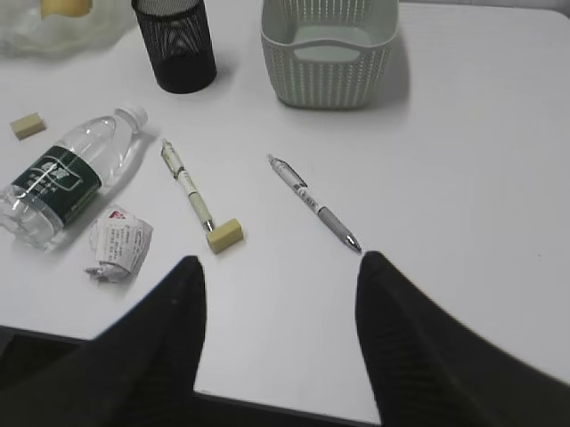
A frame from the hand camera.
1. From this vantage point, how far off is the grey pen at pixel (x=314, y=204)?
Looks like 16.5 inches.
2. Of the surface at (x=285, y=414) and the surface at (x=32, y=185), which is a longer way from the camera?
I think the surface at (x=32, y=185).
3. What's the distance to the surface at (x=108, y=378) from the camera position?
That's 2.6 inches.
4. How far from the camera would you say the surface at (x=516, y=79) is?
20.9 inches, roughly.
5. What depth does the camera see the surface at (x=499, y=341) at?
I'd say 13.5 inches.
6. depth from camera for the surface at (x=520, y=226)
Roughly 16.0 inches.
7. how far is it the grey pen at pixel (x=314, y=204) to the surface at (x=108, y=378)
About 14.1 inches apart.
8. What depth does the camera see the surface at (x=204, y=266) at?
Estimated at 15.4 inches.
